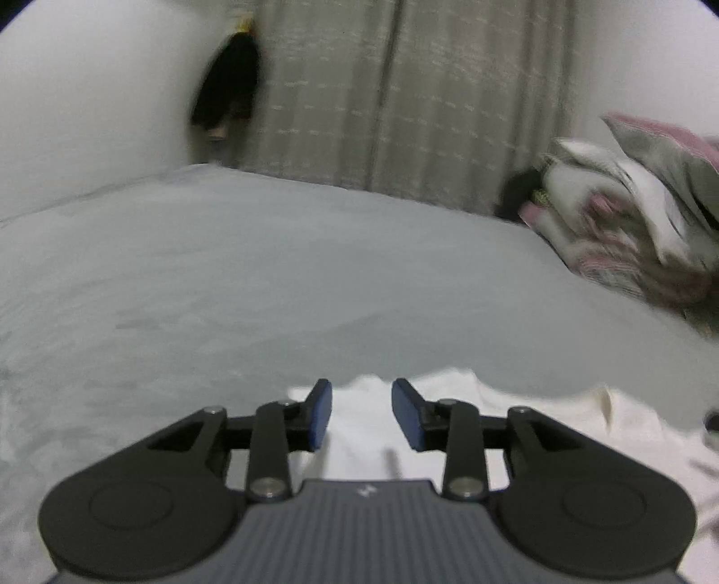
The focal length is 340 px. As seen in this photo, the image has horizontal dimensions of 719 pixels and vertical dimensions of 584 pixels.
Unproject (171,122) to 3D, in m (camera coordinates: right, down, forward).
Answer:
(-1.326, -1.275, 1.686)

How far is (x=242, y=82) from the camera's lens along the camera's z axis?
1.792m

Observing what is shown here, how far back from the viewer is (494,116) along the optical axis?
186.6 centimetres

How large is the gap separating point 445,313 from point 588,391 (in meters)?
0.182

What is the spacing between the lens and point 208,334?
0.843ft

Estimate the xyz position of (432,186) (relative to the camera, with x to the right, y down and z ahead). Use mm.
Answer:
(436, -853, 2124)

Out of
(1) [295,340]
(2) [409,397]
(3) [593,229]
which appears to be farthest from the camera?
(3) [593,229]

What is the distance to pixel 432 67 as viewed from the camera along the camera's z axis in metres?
1.778

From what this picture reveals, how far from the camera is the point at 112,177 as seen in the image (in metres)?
1.365

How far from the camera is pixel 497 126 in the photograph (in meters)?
1.893

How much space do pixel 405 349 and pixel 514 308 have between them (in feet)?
0.708

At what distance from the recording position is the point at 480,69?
173.6cm

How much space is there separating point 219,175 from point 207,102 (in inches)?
46.97

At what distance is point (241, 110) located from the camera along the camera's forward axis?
1.897 meters

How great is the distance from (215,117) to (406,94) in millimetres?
1316

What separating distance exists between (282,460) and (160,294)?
307mm

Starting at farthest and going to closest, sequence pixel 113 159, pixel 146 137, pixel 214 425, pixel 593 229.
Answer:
pixel 146 137
pixel 113 159
pixel 593 229
pixel 214 425

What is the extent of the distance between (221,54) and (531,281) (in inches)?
97.77

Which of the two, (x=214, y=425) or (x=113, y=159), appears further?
(x=113, y=159)

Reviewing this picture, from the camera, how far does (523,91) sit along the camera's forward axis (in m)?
1.754

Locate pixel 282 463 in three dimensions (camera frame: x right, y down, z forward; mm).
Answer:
(-20, 35, 69)

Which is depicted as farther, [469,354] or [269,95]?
[269,95]

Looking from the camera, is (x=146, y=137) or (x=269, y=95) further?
(x=269, y=95)
